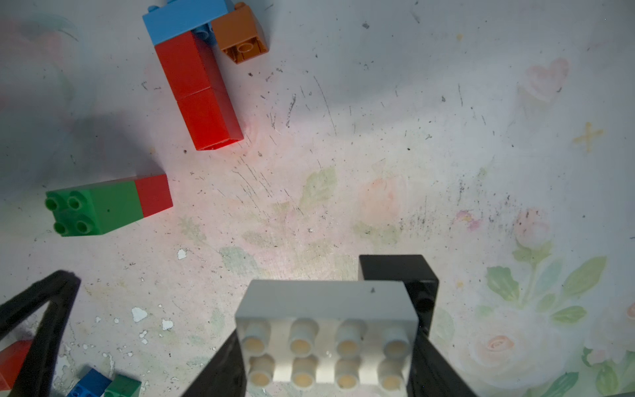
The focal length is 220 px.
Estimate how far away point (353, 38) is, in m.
0.20
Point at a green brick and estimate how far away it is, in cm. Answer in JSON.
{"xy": [93, 208], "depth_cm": 15.5}
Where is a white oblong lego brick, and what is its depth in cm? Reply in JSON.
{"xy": [398, 348], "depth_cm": 7.2}
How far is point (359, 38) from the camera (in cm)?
19.6
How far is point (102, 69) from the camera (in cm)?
20.9
